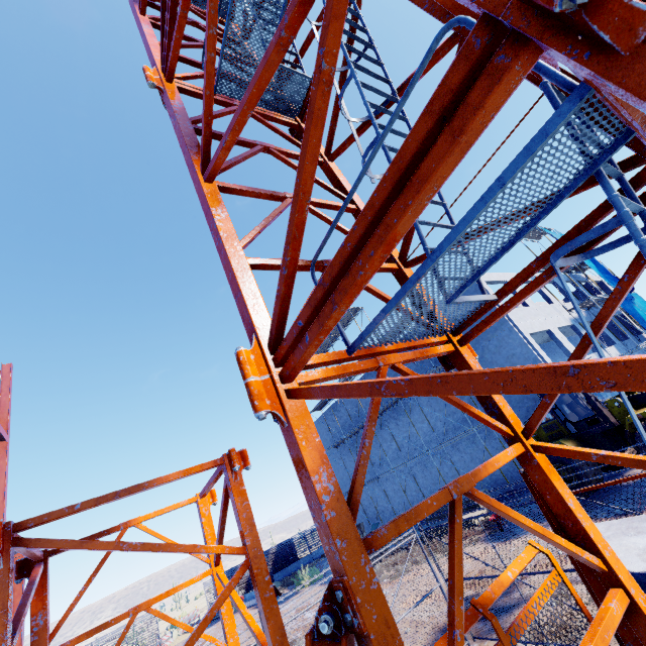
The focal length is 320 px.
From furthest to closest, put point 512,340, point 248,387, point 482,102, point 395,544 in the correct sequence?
point 395,544, point 512,340, point 248,387, point 482,102

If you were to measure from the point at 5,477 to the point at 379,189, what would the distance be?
1957cm

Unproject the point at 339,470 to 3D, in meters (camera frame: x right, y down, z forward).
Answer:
(1.69, 15.04, 32.84)

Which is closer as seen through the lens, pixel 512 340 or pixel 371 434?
pixel 371 434

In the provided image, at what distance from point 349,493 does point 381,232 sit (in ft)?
5.76

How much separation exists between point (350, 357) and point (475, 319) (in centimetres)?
161

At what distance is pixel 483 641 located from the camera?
286 inches

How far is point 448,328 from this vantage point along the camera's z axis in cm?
388

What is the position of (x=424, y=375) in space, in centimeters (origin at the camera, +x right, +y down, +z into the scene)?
(43, 23, 138)

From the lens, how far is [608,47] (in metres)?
0.78

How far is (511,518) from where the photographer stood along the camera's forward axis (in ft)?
8.72

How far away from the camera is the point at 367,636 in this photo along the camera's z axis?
1715mm

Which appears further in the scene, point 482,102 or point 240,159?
point 240,159

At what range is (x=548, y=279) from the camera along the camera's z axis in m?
2.96

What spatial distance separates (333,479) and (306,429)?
369mm

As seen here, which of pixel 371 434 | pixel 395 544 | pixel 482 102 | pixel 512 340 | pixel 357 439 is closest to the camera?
pixel 482 102

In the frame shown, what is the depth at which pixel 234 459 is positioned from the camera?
434 cm

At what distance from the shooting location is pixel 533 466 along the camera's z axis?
10.3 feet

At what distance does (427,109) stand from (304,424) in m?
1.93

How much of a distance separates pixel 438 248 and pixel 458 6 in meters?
2.03

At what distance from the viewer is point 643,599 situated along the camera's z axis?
8.69ft

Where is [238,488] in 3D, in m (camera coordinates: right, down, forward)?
(-1.13, 2.21, 4.33)
